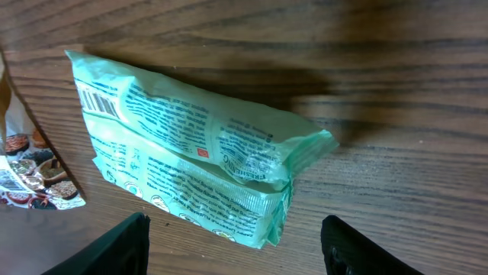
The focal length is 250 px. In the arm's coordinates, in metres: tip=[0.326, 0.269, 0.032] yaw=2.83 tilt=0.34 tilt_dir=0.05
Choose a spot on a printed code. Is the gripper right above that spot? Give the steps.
Printed code: pixel (95, 102)
Spot straight below the gripper: (248, 211)
Offset right in the image ≈ -0.079 m
Offset up in the image ≈ 0.032 m
Image right, in the arm's axes = (cos(yaw), sin(yaw)) = (cos(2.83), sin(2.83)) = (-0.952, 0.307)
Image up, in the arm's axes = (-sin(yaw), cos(yaw)) = (-0.307, -0.952)
Move = offset right × image right + offset up × image up = -0.079 × (-0.952, 0.307) + 0.032 × (-0.307, -0.952) = (0.065, -0.055) m
New position = tip + move = (0.326, 0.269) + (0.065, -0.055) = (0.391, 0.214) m
Distance to move = √(0.065² + (-0.055)²) = 0.085 m
Lined up (within 0.02 m)? 0.085 ≥ 0.02, so no
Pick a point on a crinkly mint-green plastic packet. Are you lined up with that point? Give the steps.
Crinkly mint-green plastic packet: pixel (203, 151)
Spot straight below the gripper: (248, 211)
Offset right in the image ≈ -0.021 m
Offset up in the image ≈ 0.022 m
Image right, in the arm's axes = (cos(yaw), sin(yaw)) = (cos(2.83), sin(2.83)) = (-0.952, 0.307)
Image up, in the arm's axes = (-sin(yaw), cos(yaw)) = (-0.307, -0.952)
Move = offset right × image right + offset up × image up = -0.021 × (-0.952, 0.307) + 0.022 × (-0.307, -0.952) = (0.013, -0.027) m
New position = tip + move = (0.326, 0.269) + (0.013, -0.027) = (0.339, 0.242) m
Distance to move = √(0.013² + (-0.027)²) = 0.030 m
Lined up (within 0.02 m)? 0.030 ≥ 0.02, so no
